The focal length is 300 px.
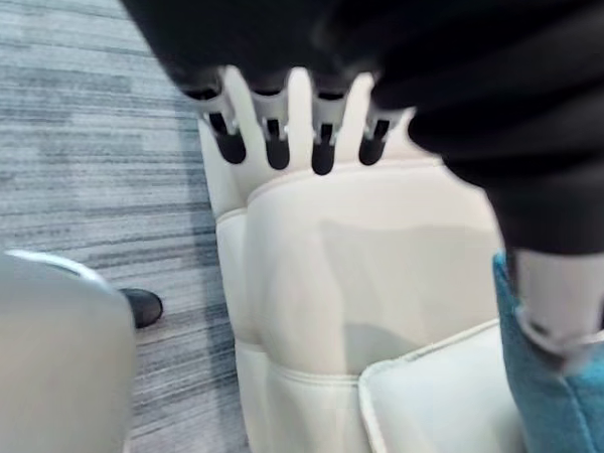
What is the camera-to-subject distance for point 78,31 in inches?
21.86

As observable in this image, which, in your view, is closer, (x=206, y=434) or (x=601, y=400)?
(x=601, y=400)

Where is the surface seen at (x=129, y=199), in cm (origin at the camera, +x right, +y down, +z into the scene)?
(-29.8, -4.5, 53.9)

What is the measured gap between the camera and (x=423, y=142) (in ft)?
0.278

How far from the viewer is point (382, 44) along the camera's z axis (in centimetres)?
6.7

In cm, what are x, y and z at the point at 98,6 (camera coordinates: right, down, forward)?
(-36.8, -39.7, 57.7)

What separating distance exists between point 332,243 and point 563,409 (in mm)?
180

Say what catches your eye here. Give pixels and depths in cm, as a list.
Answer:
- cushion (575,418): 11.9 cm

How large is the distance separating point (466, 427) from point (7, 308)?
0.915 ft

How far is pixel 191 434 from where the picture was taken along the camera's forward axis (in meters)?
0.526

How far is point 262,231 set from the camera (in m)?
0.301

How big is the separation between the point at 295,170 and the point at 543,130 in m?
0.228

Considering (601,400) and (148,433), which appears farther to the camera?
(148,433)

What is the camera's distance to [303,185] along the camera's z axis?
0.276 meters

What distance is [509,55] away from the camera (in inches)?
2.20

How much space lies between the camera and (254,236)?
0.316m

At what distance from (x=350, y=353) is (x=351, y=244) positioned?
9.5 centimetres

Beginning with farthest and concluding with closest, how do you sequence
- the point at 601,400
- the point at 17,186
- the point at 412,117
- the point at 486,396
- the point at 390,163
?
the point at 17,186
the point at 390,163
the point at 486,396
the point at 601,400
the point at 412,117
